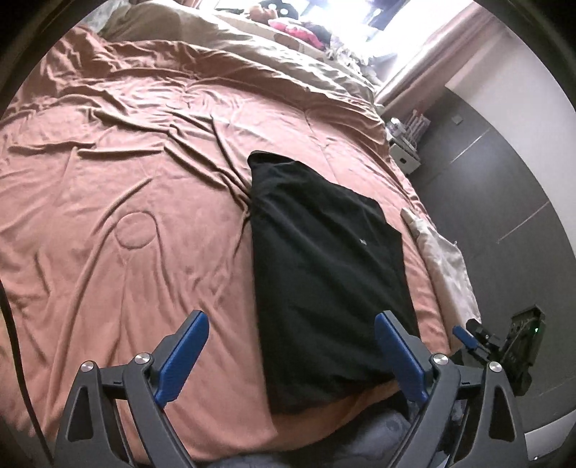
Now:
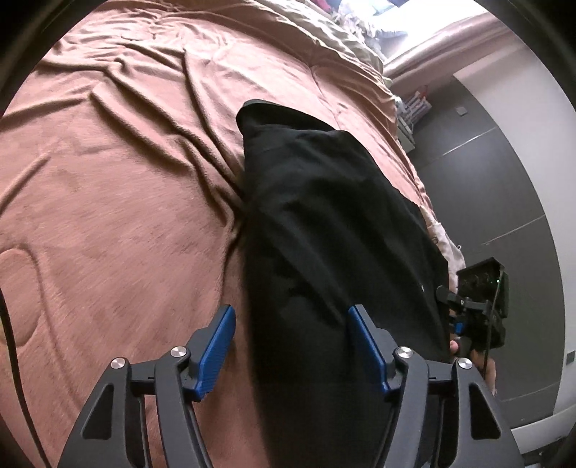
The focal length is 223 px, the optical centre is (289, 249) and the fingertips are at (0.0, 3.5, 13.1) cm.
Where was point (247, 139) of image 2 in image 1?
[252, 170]
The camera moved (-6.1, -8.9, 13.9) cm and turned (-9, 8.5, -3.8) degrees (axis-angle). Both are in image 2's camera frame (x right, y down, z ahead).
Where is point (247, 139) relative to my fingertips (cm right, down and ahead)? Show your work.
Same point in image 1: (252, 170)
Lens distortion: large, but it mostly cancels out here
Corrected for the turn = (252, 170) rotated by (9, -8.5, 3.8) degrees = (220, 120)
Shift in x = 220 - 247 = -27 px
Pixels from centre = 220 - 289 = -69 px
Depth = (focal length × move right - pixels from centre × move ahead) / shift = (223 × (-6.1) - (-69) × 13.9) / (-27) = (-1360.3 - (-959.1)) / (-27) = -401.2 / (-27) = 14.9 cm
Right of the camera ≈ -3.1 cm
Down from the camera ≈ -8.2 cm
Offset = (right, down, depth) - fingertips = (-3.1, -8.2, 14.9) - (0.0, 3.5, 13.1) = (-3.1, -11.7, 1.8) cm
Would the fingertips close on that exact spot? no
